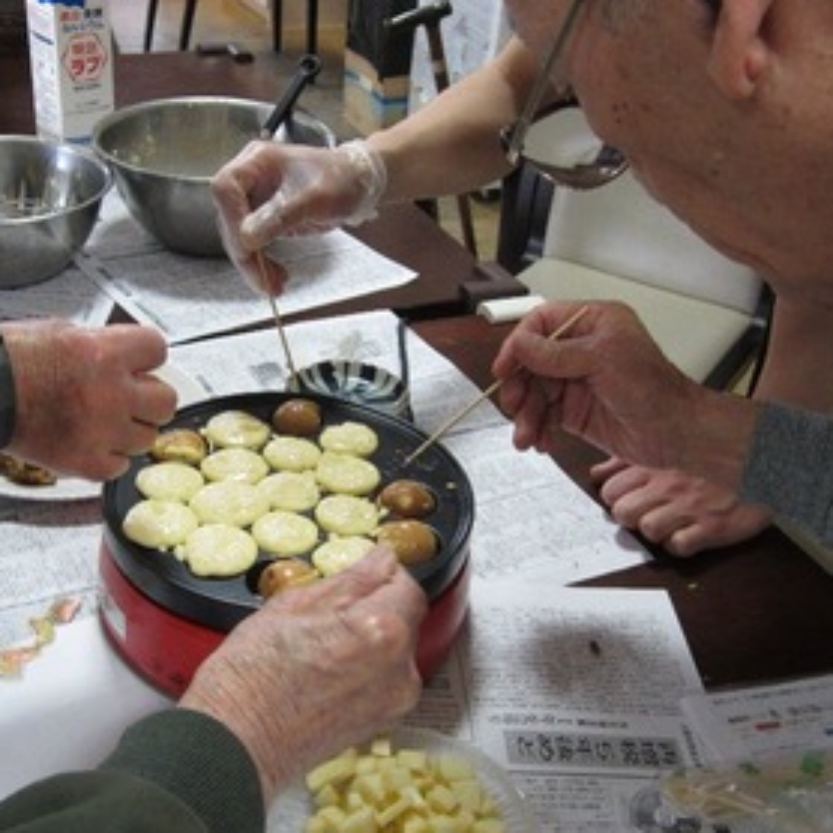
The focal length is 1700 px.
### Depth reading at the disposable glove at pixel (292, 199)? Reply in plain English.
The z-distance from the camera to the disposable glove at pixel (292, 199) is 1322 millimetres.

### How long would a straight line from the surface at (690, 307) to the disposable glove at pixel (292, 199) be? Reply in plain English.
Between the surface at (690, 307) and the disposable glove at pixel (292, 199), the distance is 555 millimetres.

### I want to know how far the metal mixing bowl at pixel (187, 160) is from the chopstick at pixel (486, 394). Reply in plain English.
The distance from the metal mixing bowl at pixel (187, 160) to the chopstick at pixel (486, 394) is 513 millimetres.

### how far is it the surface at (630, 10) to the surface at (319, 465)
Reply in plain English.
The surface at (630, 10) and the surface at (319, 465) sit about 369 millimetres from each other.

### Let me know whether the metal mixing bowl at pixel (187, 160) is farther from the camera than 990 millimetres. (yes/no)
yes

